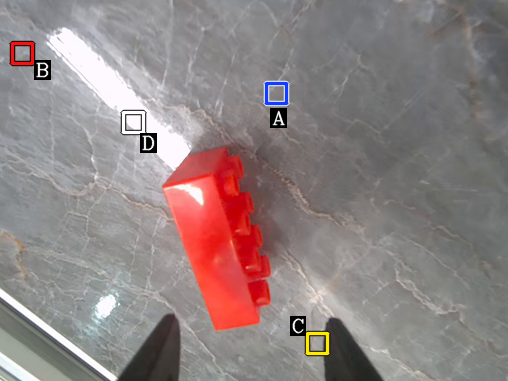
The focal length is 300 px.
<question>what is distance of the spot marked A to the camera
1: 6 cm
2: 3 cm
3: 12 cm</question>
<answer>3</answer>
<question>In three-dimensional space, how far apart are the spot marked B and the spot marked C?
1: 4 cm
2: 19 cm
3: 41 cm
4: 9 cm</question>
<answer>2</answer>
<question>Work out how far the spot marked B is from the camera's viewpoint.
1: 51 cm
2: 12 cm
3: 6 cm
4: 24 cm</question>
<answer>2</answer>
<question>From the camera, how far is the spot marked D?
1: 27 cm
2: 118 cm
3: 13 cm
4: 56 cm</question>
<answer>3</answer>
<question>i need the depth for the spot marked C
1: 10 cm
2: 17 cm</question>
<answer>2</answer>
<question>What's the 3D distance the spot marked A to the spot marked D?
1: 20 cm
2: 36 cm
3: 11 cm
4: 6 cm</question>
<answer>4</answer>
